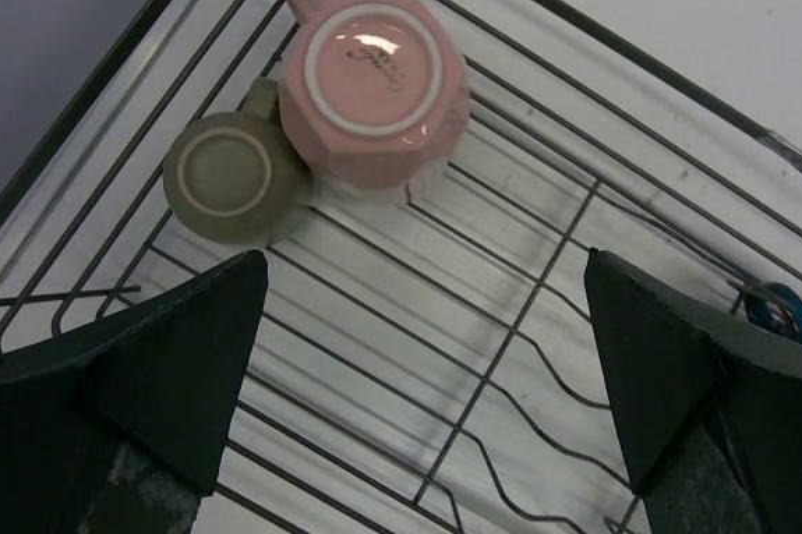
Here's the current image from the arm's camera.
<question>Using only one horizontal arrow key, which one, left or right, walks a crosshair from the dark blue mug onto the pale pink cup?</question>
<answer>left</answer>
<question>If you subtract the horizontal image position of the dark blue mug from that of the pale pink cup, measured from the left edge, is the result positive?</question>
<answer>no</answer>
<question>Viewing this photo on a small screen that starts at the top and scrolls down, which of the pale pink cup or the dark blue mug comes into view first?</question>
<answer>the pale pink cup</answer>
